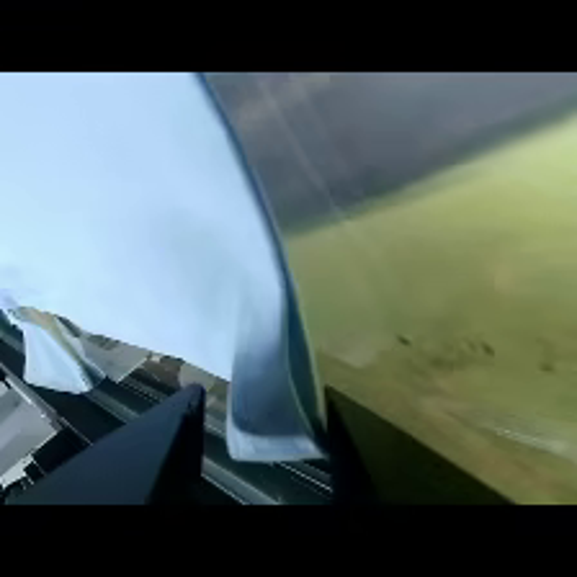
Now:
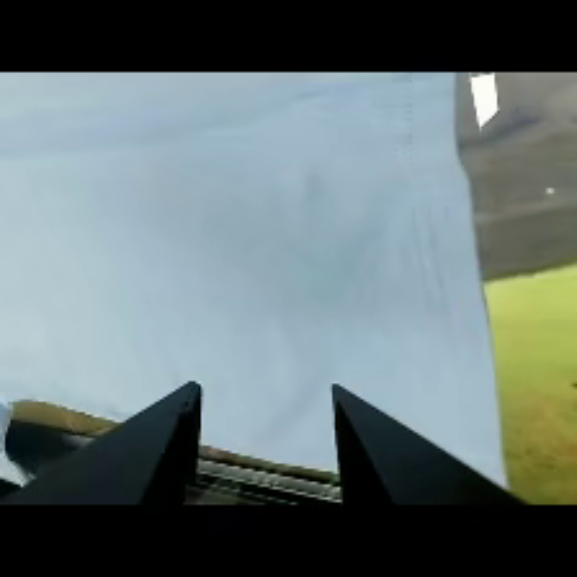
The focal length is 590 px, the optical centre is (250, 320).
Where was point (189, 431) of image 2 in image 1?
on the gripper
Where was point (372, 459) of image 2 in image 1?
on the gripper
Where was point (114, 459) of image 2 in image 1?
on the gripper
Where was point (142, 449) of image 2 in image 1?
on the gripper
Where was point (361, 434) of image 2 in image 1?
on the gripper
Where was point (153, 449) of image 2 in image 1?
on the gripper
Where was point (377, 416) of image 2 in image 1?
on the gripper
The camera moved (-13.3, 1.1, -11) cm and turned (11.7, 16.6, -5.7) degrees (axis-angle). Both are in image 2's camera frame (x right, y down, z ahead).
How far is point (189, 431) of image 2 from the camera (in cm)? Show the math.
In image 1: it moves with the camera, so can't triangulate
Depth by eye ≈ 15.0 cm
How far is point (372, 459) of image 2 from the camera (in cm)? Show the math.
In image 1: it moves with the camera, so can't triangulate
Depth by eye ≈ 12.5 cm
